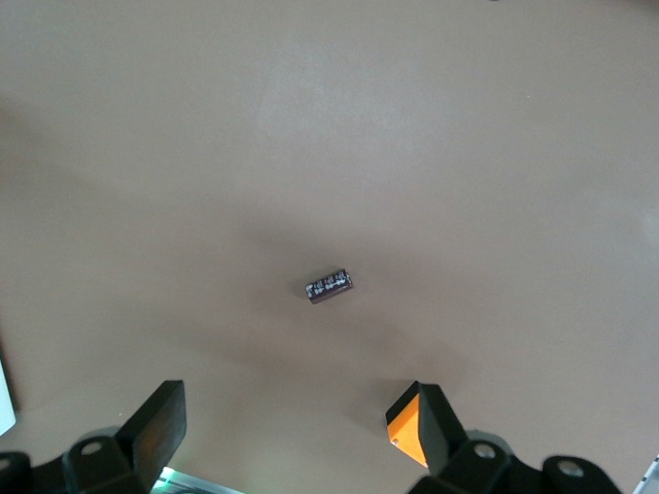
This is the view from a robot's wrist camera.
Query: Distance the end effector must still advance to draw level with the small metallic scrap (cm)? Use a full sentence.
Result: Ignoring sideways offset, the small metallic scrap is ahead of the fingertips along the tool axis by 38.7 centimetres.
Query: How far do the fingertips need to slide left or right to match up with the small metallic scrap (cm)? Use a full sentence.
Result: The off-center distance of the small metallic scrap from the gripper centerline is 1.9 centimetres right.
